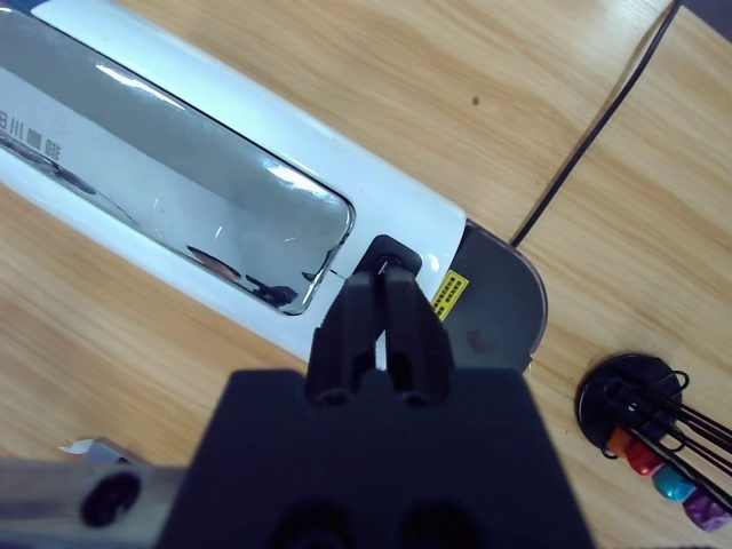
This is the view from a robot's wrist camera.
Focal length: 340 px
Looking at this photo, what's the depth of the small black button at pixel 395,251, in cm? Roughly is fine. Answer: About 13 cm.
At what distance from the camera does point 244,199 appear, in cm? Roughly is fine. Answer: That's 12 cm.
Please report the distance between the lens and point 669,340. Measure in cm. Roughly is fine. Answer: 35 cm, roughly.
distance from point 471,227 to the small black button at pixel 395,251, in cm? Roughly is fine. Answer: Somewhere around 7 cm.
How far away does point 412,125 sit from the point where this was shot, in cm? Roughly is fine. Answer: That's 33 cm.
